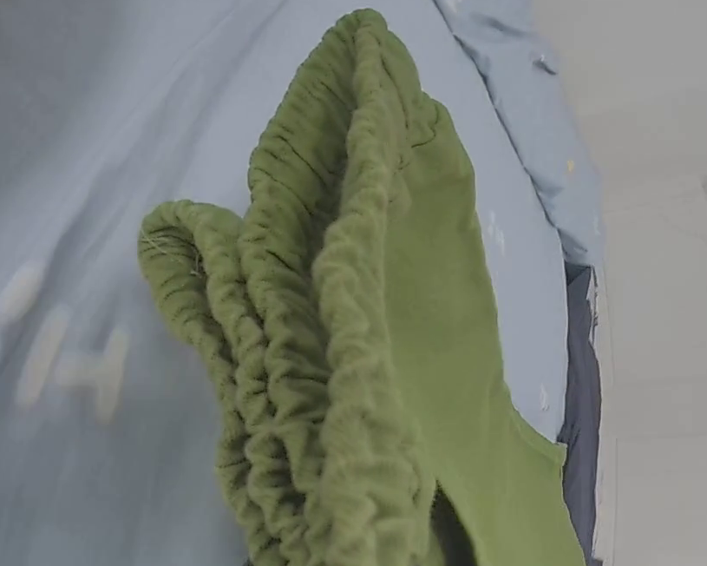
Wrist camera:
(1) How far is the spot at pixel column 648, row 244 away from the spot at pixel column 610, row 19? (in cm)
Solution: 81.5 cm
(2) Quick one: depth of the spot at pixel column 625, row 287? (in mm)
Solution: 1116 mm
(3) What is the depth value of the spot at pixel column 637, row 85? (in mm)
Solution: 1490 mm
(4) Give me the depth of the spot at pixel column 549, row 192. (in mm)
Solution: 707 mm
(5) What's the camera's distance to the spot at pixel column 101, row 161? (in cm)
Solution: 12.4 cm
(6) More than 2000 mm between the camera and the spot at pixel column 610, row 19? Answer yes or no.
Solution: no
